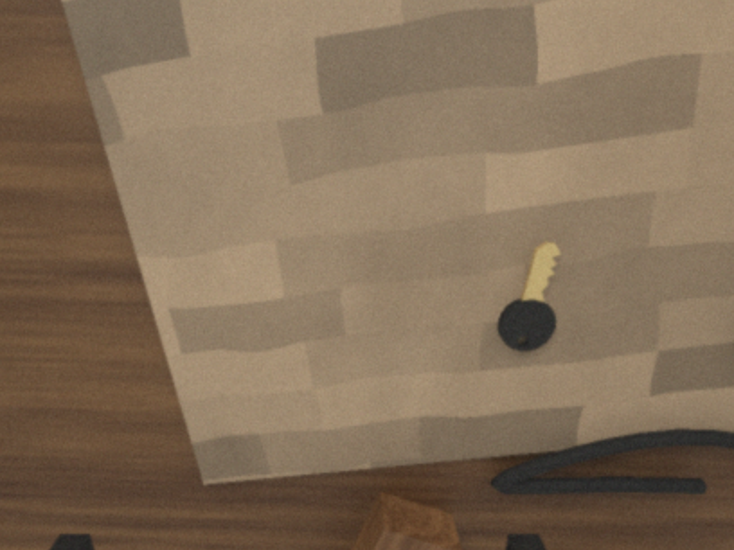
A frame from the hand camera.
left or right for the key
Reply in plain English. Right, as far as I can tell.
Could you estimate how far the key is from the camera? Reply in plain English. 16.3 centimetres or so.
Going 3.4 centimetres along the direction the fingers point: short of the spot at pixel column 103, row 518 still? Yep
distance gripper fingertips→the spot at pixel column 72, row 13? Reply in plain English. approx 15.8 centimetres
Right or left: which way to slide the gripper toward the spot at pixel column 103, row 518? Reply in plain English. The spot at pixel column 103, row 518? left.
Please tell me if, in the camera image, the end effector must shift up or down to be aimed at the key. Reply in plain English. Head up to aim at the key.
